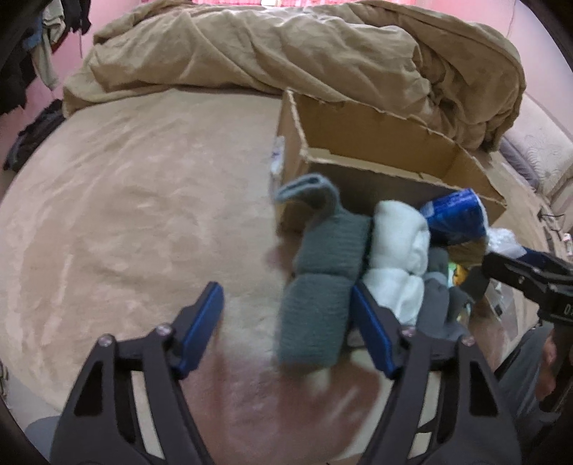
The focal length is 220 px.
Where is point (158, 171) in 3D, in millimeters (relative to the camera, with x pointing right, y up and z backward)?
(-126, 59, -188)

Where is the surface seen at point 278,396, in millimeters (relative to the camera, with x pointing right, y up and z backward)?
(-4, -100, -105)

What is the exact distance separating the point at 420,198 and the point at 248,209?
0.431 feet

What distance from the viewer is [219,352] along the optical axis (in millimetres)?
114

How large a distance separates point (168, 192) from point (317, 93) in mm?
296

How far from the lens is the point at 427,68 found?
0.30m

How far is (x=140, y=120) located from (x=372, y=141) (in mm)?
329

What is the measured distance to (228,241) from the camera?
155 mm

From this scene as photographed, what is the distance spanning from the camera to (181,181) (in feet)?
0.60

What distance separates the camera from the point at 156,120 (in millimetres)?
251

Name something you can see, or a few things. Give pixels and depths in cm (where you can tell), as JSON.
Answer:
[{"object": "tan bed cover", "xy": [125, 200], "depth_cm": 16.1}, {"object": "pillow", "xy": [541, 154]}, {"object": "blue-and-white packet", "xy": [455, 218], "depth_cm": 11.4}]

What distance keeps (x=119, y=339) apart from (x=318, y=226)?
148mm

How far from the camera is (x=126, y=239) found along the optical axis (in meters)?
0.14

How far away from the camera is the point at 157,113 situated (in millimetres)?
266

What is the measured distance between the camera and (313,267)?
0.11 m

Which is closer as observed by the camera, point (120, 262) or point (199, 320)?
point (199, 320)

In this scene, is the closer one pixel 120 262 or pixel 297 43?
pixel 120 262
